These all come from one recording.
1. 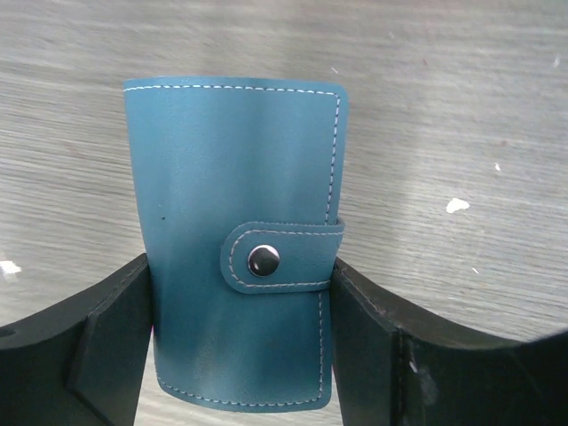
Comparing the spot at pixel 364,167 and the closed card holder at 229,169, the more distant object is the spot at pixel 364,167.
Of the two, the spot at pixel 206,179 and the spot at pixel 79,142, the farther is the spot at pixel 79,142.
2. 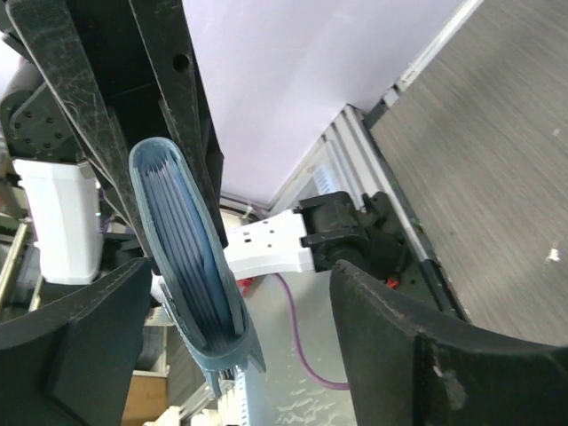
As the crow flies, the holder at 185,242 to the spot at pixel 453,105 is 474 mm.
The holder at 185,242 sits 133 mm from the camera.
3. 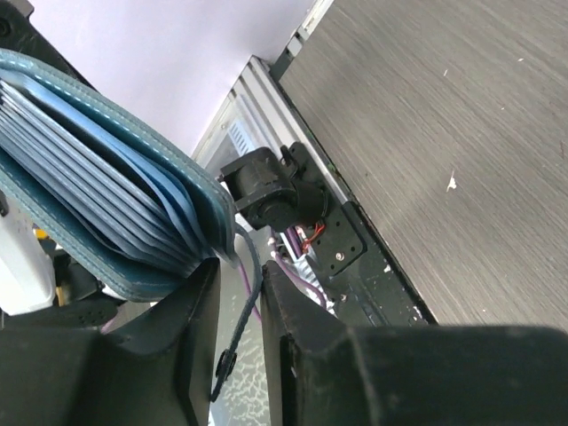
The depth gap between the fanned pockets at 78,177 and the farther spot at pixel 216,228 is 21 mm.
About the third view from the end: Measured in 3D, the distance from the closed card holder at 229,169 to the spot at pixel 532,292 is 190 mm.
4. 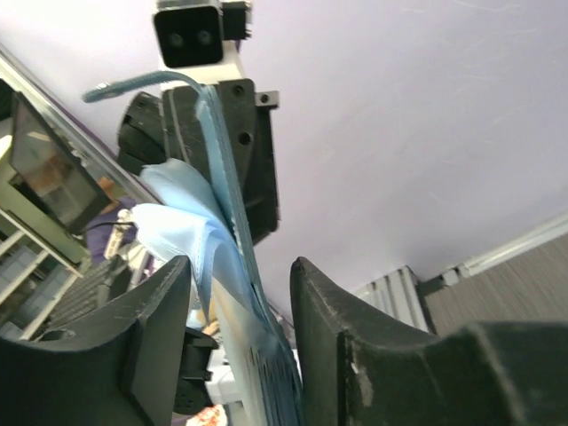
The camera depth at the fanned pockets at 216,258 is 148 mm.
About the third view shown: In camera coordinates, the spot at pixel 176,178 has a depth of 95 mm.
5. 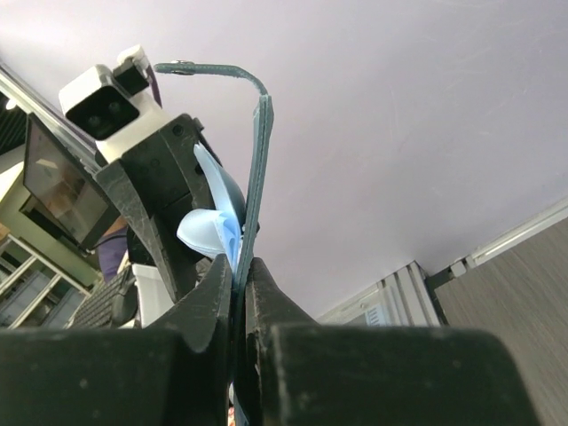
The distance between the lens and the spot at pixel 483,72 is 614 mm.
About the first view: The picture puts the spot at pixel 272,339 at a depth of 121 mm.
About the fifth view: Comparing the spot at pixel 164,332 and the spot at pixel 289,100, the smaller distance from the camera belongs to the spot at pixel 164,332.
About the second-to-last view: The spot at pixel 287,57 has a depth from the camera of 590 mm.
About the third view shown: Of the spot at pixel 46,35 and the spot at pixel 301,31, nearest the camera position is the spot at pixel 46,35.
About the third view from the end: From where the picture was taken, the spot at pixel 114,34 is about 548 mm away.
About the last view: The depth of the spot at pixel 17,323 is 3309 mm.
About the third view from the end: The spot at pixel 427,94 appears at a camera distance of 444 mm.
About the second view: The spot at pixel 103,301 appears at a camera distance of 95 mm.
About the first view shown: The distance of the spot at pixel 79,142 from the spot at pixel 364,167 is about 169 mm.
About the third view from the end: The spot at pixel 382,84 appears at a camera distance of 487 mm.
